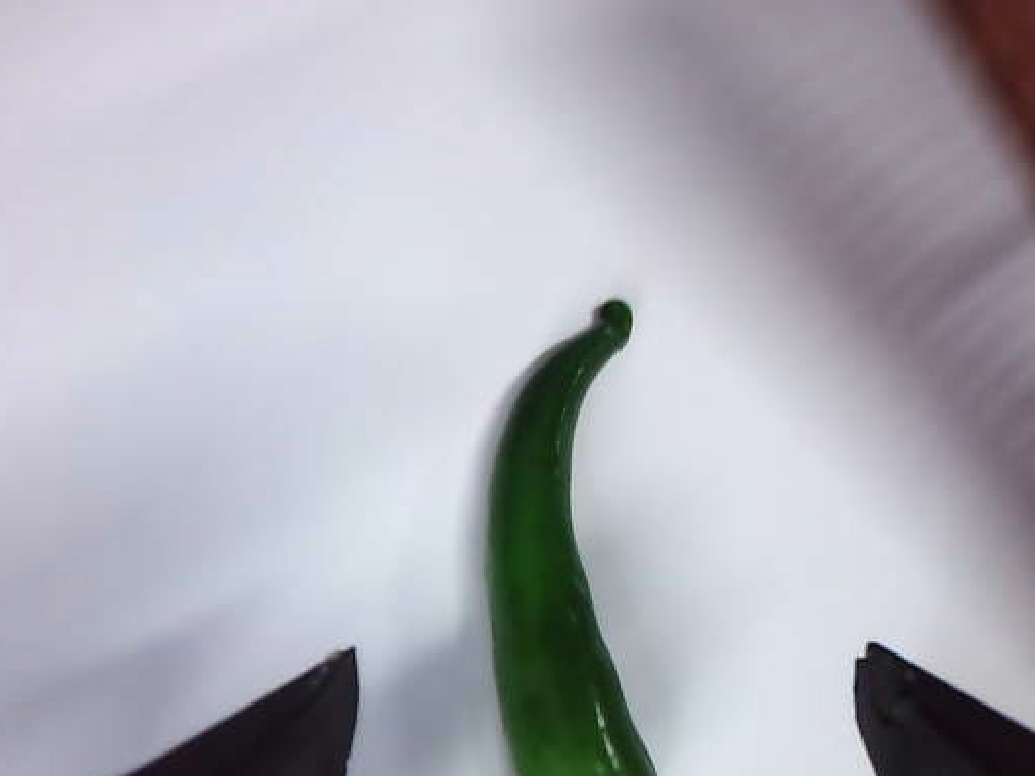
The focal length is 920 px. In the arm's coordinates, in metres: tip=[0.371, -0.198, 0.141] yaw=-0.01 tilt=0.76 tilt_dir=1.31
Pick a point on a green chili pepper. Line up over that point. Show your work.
Green chili pepper: pixel (554, 656)
Going straight down, the gripper lands at: (523, 746)
Gap right in the image ≈ 0.006 m
Gap up in the image ≈ 0.021 m
Image right, in the arm's axes = (cos(yaw), sin(yaw)) = (cos(-0.01), sin(-0.01)) = (1.000, -0.010)
Image up, in the arm's axes = (-sin(yaw), cos(yaw)) = (0.010, 1.000)
Move = gap right * image right + gap up * image up = 0.006 * (1.000, -0.010) + 0.021 * (0.010, 1.000) = (0.006, 0.021) m
Goal = tip + move = (0.371, -0.198) + (0.006, 0.021) = (0.377, -0.177) m
Distance to move = sqrt(0.006^2 + 0.021^2) = 0.022 m
Lined up before the move (within 0.02 m)? 0.022 >= 0.02, so no
